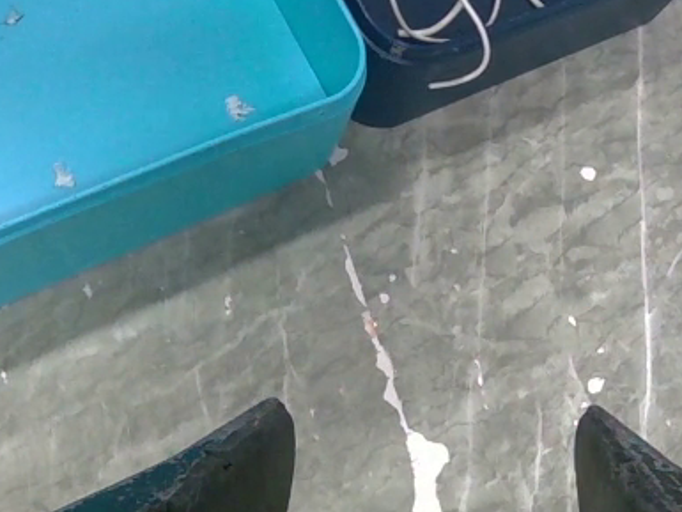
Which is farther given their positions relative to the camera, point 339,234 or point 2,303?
point 339,234

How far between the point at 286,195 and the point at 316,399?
0.260ft

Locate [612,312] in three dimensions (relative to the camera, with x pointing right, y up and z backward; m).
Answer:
(0.117, -0.024, -0.317)

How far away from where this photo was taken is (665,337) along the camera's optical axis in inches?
12.54

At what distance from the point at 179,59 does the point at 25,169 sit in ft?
0.227

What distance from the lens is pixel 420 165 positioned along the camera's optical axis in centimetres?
31.9

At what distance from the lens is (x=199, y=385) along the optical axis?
28.0 centimetres

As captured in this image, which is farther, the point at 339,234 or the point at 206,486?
the point at 339,234

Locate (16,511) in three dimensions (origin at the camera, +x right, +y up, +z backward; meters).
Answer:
(-0.104, -0.083, -0.259)

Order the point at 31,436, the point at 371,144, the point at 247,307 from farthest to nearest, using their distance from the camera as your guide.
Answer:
1. the point at 371,144
2. the point at 247,307
3. the point at 31,436

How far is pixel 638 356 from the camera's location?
1.029 ft

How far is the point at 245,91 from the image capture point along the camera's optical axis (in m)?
0.311

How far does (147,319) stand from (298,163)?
0.254 ft

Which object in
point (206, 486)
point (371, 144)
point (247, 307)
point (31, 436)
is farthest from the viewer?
point (371, 144)

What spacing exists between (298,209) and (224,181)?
0.138 feet

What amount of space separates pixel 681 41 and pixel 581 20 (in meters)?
0.088

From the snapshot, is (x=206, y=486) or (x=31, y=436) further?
(x=31, y=436)

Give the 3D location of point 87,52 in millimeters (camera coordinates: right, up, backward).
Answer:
(-90, 74, -304)

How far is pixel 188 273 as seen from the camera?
0.952ft

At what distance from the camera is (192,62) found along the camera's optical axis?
0.311m

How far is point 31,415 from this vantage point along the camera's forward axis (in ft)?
0.879

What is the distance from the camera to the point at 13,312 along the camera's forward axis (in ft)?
0.906

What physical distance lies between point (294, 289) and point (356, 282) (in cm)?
2.4
